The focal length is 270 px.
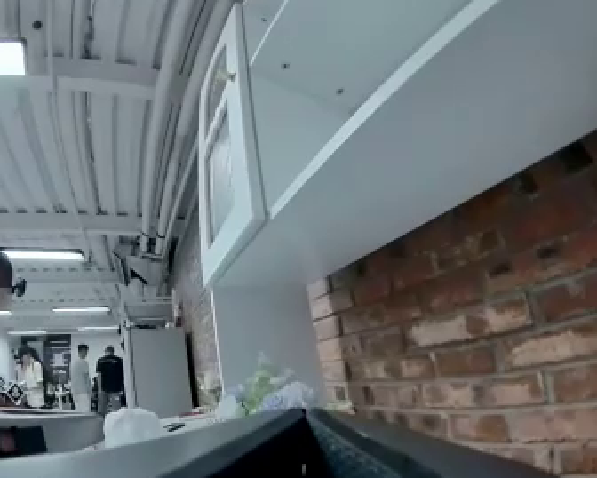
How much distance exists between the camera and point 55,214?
8.151 ft

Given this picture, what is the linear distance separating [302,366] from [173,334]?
6.912 feet

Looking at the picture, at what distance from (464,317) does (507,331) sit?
2.88 inches

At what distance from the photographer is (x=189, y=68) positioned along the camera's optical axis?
4.777 feet

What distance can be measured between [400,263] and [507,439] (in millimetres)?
360

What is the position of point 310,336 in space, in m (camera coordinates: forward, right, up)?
(0.595, 0.027, -0.227)

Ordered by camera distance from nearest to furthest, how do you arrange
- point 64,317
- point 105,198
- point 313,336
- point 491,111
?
point 491,111
point 313,336
point 105,198
point 64,317

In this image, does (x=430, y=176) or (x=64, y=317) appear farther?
(x=64, y=317)

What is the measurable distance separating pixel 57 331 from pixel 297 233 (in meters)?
5.096

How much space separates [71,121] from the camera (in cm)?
161.8

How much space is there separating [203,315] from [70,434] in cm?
188.2

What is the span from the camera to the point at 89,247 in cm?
307.2

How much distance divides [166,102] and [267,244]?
144.8cm

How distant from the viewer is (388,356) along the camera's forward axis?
0.500 meters

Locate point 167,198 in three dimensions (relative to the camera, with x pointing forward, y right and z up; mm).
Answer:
(2148, -1091, 363)

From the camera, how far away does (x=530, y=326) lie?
293 millimetres

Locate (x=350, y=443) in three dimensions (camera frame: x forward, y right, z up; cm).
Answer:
(7.0, 1.7, -6.5)

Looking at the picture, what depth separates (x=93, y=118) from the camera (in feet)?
5.545

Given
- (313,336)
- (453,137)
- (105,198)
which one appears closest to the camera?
(453,137)

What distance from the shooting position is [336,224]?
366 millimetres

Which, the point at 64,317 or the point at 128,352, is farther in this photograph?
the point at 64,317

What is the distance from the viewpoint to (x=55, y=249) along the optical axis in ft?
8.483

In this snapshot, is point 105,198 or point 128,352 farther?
point 105,198
